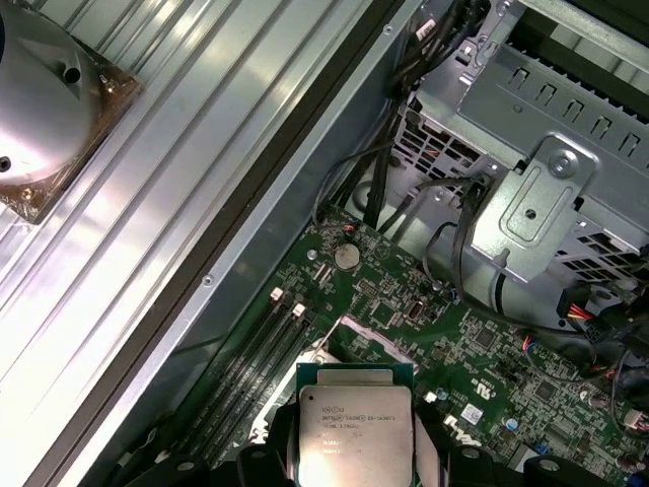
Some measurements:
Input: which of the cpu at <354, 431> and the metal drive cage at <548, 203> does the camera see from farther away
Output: It's the metal drive cage.
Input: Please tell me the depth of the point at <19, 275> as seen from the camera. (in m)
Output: The point at <19, 275> sits about 0.360 m away.
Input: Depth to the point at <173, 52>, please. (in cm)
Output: Somewhere near 37.2 cm.
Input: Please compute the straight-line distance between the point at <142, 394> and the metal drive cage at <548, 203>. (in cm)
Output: Around 23.7 cm, point to point.
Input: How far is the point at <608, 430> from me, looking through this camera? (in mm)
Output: It's roughly 295 mm from the lens.
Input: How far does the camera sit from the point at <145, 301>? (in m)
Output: The point at <145, 301> sits about 0.355 m away.
